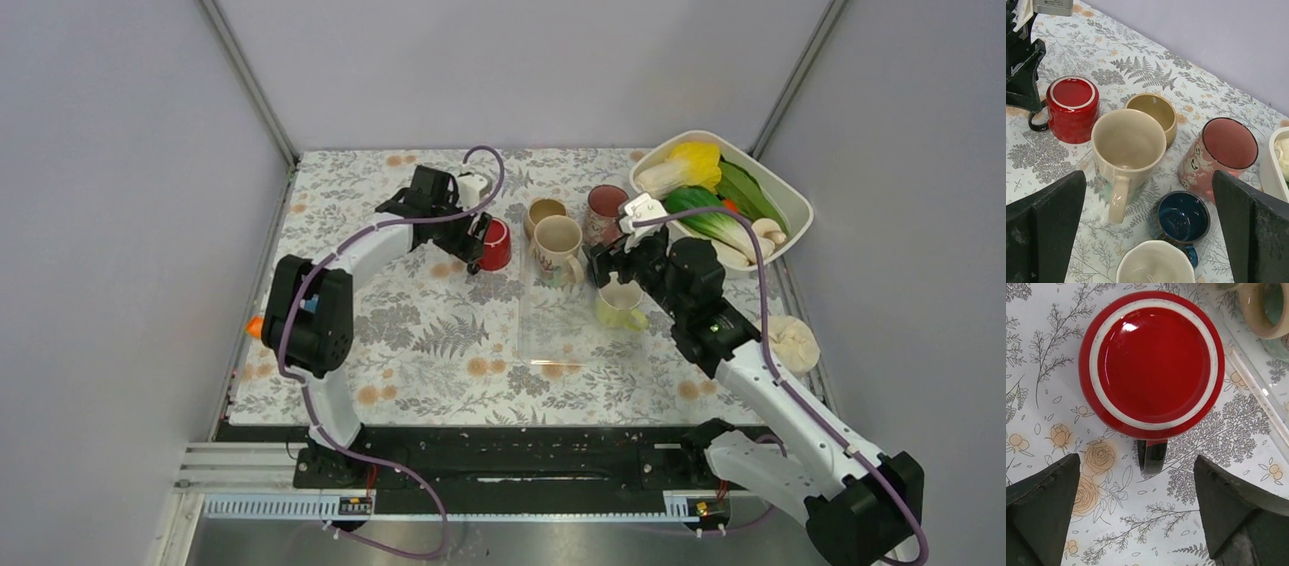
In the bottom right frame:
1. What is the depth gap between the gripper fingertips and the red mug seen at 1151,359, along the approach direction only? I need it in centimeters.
3.4 centimeters
